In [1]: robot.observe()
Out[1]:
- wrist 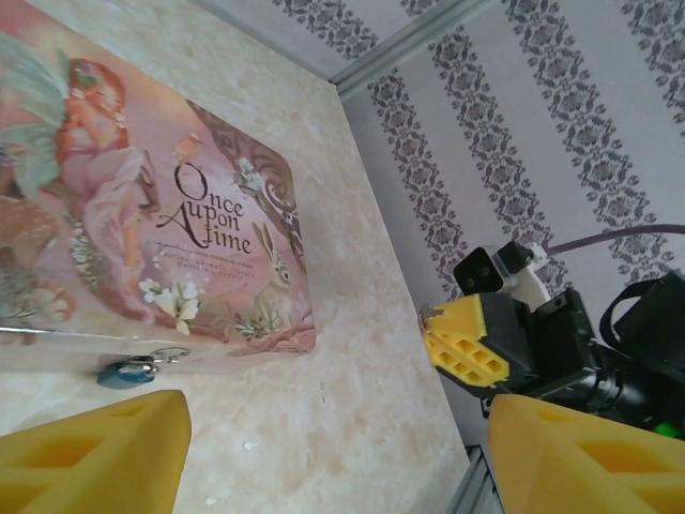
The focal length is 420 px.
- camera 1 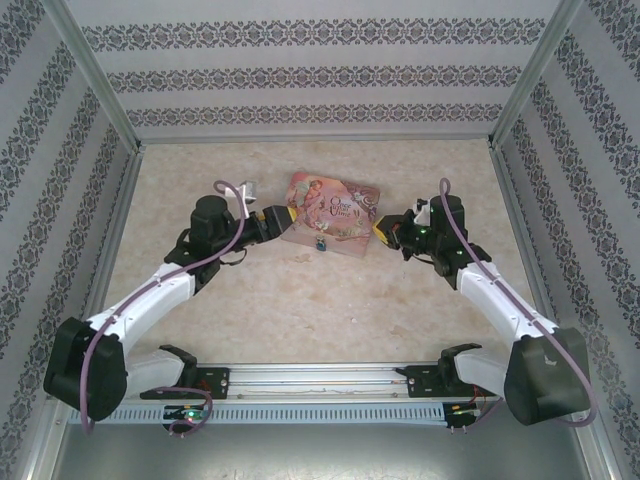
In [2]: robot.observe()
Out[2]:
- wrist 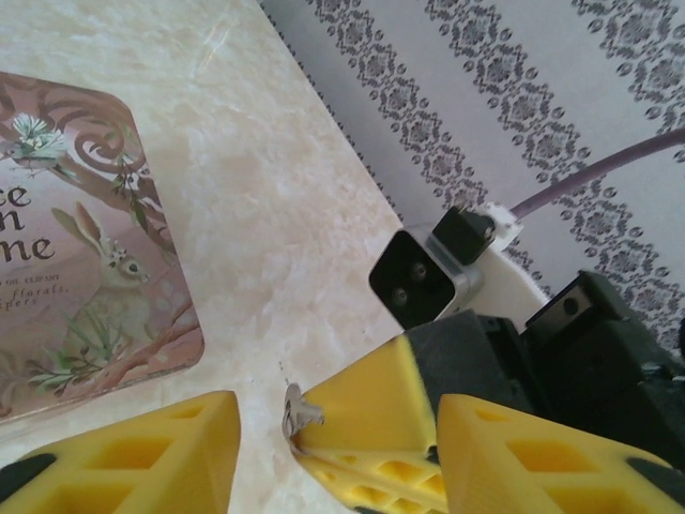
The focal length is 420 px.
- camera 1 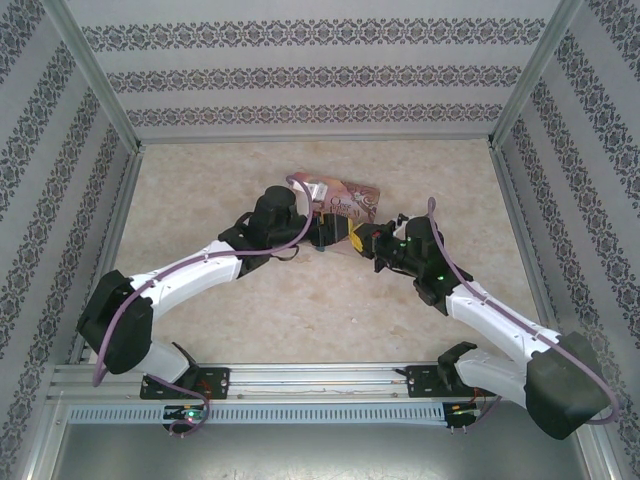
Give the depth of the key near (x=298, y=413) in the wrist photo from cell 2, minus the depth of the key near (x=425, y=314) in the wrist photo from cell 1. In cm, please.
-16.3 cm
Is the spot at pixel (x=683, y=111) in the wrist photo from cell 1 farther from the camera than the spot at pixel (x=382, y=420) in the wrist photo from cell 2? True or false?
True
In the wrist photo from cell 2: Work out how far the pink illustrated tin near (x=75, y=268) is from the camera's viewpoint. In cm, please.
~20.2 cm
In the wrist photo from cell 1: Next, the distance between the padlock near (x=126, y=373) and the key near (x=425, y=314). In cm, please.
~18.6 cm
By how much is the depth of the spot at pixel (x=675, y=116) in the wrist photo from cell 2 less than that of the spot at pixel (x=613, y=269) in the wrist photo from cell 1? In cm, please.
16.7 cm
